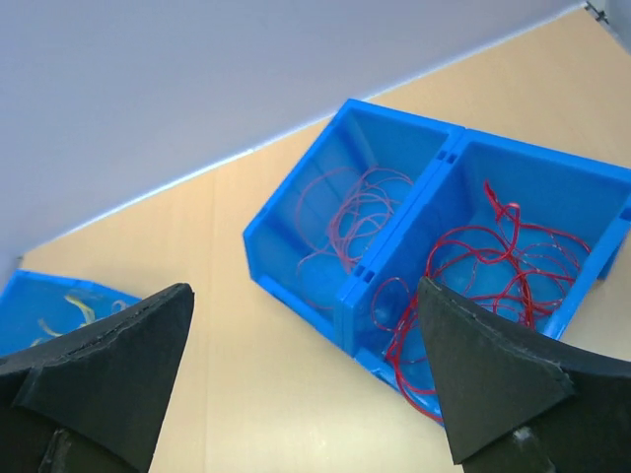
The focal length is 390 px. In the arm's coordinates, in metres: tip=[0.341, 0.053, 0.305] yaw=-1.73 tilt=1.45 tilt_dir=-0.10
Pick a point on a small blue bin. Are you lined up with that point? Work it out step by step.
Small blue bin: pixel (577, 196)
Going straight down, the gripper lands at: (438, 403)
Error right in the picture ~ 0.153 m
Error up in the picture ~ 0.142 m
Picture right, in the arm's axes = (cos(yaw), sin(yaw)) = (cos(-1.73), sin(-1.73)) = (-0.159, -0.987)
Picture up, in the arm's axes = (-sin(yaw), cos(yaw)) = (0.987, -0.159)
Move = error right * picture right + error up * picture up = 0.153 * (-0.159, -0.987) + 0.142 * (0.987, -0.159) = (0.116, -0.174) m
Target = tip + move = (0.341, 0.053) + (0.116, -0.174) = (0.457, -0.121) m
Distance to move = sqrt(0.116**2 + (-0.174)**2) = 0.209 m
Lined up (within 0.02 m)? 0.209 >= 0.02, so no
